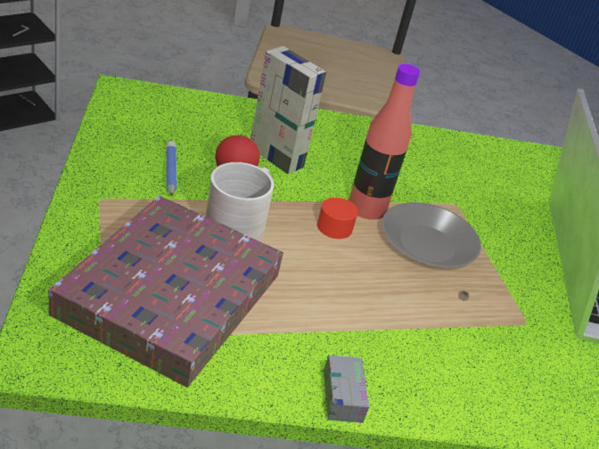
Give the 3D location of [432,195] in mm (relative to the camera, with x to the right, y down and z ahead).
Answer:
(208, -45, 1251)

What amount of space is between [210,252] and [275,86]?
1.020ft

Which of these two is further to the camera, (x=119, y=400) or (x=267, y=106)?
(x=267, y=106)

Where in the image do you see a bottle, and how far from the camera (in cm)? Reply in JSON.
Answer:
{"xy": [385, 148], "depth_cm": 109.4}

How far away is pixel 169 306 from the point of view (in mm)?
897

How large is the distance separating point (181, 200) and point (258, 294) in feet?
0.721

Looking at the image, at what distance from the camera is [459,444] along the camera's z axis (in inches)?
34.70

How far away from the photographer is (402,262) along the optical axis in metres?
1.106

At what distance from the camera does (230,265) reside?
969 millimetres

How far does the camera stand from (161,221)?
1010 millimetres

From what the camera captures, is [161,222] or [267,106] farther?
[267,106]

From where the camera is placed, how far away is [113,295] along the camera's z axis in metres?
0.893

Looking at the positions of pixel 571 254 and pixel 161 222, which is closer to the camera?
pixel 161 222

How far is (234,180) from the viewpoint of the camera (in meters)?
1.081

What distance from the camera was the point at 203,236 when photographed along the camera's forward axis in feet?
3.289

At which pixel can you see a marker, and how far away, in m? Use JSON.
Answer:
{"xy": [171, 167], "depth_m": 1.151}

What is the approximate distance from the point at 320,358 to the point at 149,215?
0.285 m

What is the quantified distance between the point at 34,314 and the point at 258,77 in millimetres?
1368

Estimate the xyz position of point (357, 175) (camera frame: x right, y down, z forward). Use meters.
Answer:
(0.084, -0.070, 1.147)

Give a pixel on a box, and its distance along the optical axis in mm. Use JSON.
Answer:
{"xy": [345, 389], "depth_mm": 869}
